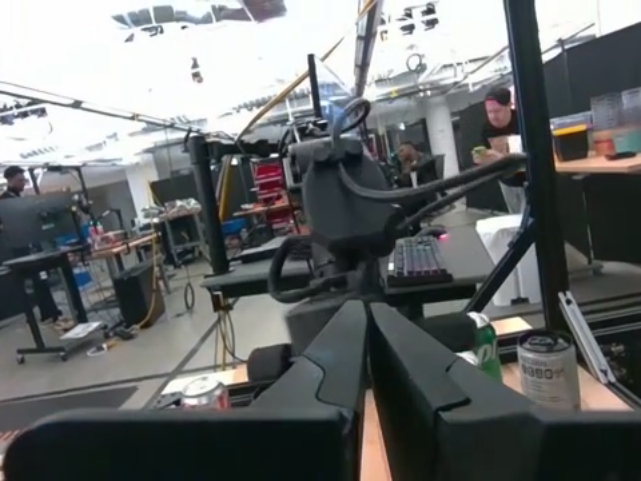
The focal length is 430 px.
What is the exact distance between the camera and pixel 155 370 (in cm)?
323.6

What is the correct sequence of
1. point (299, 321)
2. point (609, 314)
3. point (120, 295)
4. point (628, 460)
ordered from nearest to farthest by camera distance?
1. point (628, 460)
2. point (299, 321)
3. point (609, 314)
4. point (120, 295)

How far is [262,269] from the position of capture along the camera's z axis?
1221 mm

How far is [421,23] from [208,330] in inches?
153.23

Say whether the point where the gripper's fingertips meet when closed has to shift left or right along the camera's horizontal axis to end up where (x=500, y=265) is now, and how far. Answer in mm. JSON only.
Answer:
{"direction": "right", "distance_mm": 290}

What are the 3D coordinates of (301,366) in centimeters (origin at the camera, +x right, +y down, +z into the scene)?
(-0.3, 2.0, 6.9)

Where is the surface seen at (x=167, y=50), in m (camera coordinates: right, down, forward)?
(-1.530, -1.902, 4.342)

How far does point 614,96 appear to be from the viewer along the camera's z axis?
256.0 cm

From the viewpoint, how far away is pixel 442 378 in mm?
66

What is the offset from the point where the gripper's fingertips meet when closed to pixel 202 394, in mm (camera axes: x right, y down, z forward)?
(-175, 193, 487)

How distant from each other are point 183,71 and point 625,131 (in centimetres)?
399.3

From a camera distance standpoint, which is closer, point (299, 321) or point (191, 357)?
point (299, 321)

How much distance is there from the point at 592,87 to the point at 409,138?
2.125 meters

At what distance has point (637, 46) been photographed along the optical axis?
9.280ft

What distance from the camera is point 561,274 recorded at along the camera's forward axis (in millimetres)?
703

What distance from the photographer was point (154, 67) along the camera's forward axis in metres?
4.442

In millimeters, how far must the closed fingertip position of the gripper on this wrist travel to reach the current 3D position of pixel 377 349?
21

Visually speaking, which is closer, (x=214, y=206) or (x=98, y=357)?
(x=214, y=206)

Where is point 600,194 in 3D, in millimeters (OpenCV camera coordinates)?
(2152, -354, 3276)

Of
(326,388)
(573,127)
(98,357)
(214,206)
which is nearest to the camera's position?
(326,388)

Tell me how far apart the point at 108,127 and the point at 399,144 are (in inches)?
132.23

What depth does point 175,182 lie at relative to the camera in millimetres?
5275

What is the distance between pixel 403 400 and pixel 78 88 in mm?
4911

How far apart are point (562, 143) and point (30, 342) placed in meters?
5.190

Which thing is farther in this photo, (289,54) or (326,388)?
(289,54)

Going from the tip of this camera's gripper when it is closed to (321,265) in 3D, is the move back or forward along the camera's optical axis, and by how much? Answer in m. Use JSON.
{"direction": "forward", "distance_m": 0.247}

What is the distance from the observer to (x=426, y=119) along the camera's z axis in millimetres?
4999
